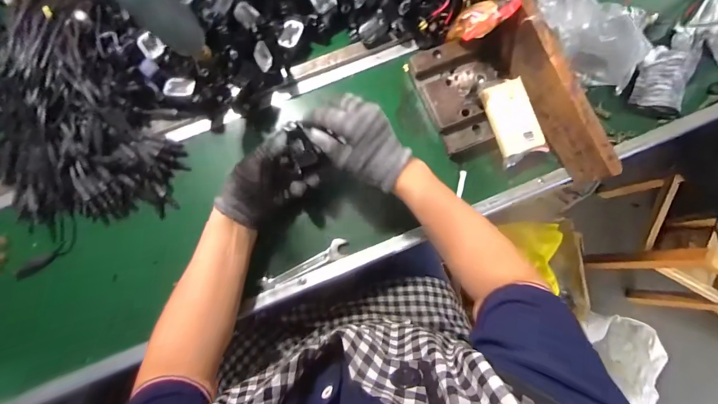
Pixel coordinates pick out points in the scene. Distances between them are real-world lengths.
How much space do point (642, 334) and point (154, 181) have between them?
1.192 metres

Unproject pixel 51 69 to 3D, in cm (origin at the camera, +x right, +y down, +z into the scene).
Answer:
(-39.6, -17.0, 44.1)

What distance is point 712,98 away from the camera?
491mm

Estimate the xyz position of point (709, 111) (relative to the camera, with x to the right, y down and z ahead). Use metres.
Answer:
(0.492, -0.127, 0.486)

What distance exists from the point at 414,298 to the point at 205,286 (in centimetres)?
29.7

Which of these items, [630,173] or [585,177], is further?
[630,173]

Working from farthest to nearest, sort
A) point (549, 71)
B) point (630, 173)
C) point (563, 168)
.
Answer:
point (630, 173), point (563, 168), point (549, 71)

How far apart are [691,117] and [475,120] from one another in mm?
304

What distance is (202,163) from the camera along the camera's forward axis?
49.5 centimetres

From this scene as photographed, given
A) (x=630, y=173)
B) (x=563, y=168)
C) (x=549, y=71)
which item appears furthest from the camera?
(x=630, y=173)

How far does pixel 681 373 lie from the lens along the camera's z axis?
3.830 feet

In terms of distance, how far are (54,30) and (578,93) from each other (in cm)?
65.7

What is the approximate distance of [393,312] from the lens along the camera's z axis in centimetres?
51.9

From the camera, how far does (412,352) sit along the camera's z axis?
1.003 feet

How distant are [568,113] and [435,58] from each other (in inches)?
7.38

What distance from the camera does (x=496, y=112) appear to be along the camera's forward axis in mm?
456

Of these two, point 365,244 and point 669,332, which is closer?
point 365,244

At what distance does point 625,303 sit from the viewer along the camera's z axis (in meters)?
1.250

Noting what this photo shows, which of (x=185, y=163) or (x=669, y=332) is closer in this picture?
(x=185, y=163)

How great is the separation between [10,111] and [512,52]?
0.659m

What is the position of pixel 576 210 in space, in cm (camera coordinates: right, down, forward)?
(90.3, 3.7, 143.2)

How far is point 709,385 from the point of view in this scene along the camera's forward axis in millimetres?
1134

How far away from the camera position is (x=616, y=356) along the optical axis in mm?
932
